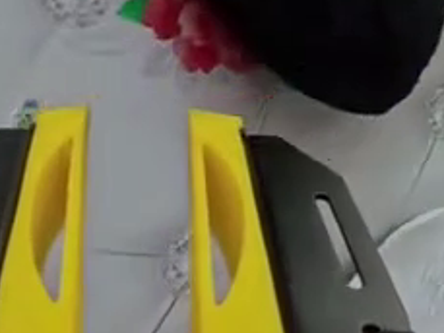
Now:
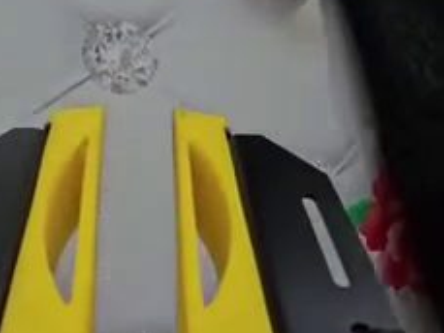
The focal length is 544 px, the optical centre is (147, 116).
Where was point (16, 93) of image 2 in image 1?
out of view
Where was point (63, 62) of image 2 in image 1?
out of view
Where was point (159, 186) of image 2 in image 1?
out of view
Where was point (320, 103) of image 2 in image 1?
out of view
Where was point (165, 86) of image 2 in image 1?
out of view
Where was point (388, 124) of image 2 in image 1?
out of view
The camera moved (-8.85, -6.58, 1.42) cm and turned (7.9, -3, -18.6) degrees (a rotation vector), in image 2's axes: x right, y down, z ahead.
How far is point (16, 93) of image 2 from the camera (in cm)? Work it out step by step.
Match in image 1: out of view, so can't triangulate
Estimated depth ≈ 21.8 cm
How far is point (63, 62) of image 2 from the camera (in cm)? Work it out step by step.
Match in image 1: out of view, so can't triangulate
Estimated depth ≈ 22.7 cm
